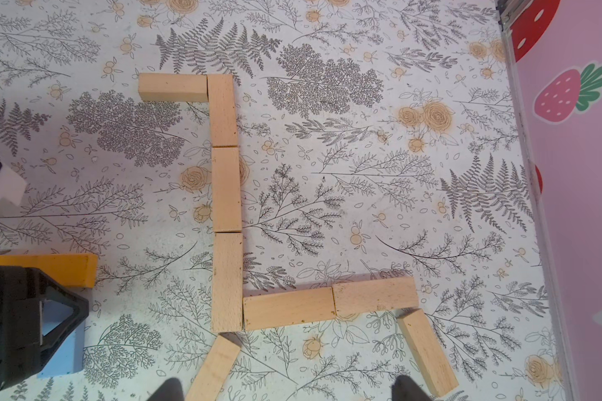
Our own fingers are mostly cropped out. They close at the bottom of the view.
Please find the distance between the yellow block at column 70, row 268 and the gripper's fingertips. Measure in metres. Tell me briefly.
Close to 0.260 m.
Please find the distance between the light blue block at column 64, row 363 and the gripper's fingertips. Measure in metres. Tell me briefly.
Close to 0.245 m.
